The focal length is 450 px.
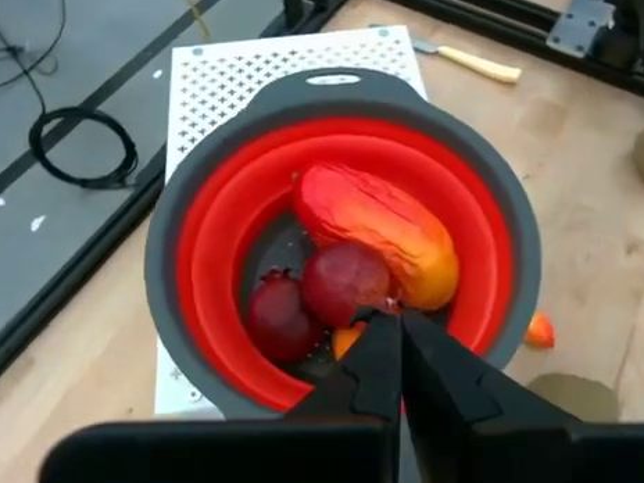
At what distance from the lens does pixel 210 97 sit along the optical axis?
387 millimetres

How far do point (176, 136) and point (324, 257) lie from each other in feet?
0.653

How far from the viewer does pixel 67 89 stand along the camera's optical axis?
1.831 m

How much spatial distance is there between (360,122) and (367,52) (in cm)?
15.5

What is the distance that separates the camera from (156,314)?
8.45 inches

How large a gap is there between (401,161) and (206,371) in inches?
6.56

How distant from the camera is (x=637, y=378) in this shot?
387 mm

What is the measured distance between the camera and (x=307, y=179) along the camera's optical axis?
0.272 metres

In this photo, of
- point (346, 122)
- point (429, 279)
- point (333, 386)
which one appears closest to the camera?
point (333, 386)

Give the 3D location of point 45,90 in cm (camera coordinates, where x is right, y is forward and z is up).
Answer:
(-108.5, 183.8, 59.2)

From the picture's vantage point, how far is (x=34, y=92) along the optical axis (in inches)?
71.16

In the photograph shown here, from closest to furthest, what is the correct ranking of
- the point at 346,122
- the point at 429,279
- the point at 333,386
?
1. the point at 333,386
2. the point at 429,279
3. the point at 346,122

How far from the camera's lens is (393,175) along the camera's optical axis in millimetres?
281

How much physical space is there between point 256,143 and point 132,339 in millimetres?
260

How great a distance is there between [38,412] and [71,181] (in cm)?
126.2

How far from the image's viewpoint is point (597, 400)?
34.2 centimetres

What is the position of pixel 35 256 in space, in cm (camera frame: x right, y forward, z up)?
(-90.1, 147.3, -4.7)

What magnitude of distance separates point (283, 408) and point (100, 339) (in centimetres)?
30.0

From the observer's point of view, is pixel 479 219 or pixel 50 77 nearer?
pixel 479 219

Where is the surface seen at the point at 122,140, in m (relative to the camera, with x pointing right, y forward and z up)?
(-0.627, 1.465, 0.318)

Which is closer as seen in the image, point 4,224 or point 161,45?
point 4,224

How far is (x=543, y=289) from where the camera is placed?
432 millimetres

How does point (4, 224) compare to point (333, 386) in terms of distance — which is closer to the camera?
point (333, 386)
